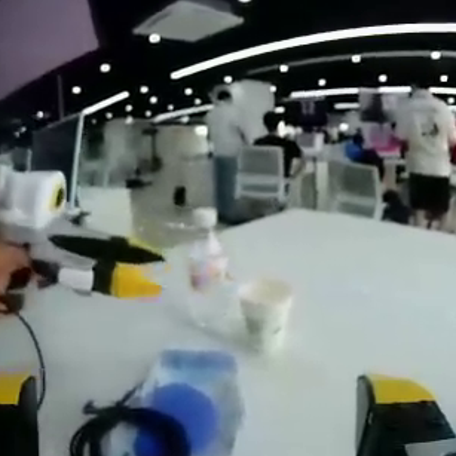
Need to know how long the paper cup is before moving on.
a: 0.07 m
b: 0.10 m
Answer: b
How far from the camera would you say the bottle is?
a: 1.09 m
b: 0.45 m
c: 1.69 m
d: 0.70 m
Answer: b
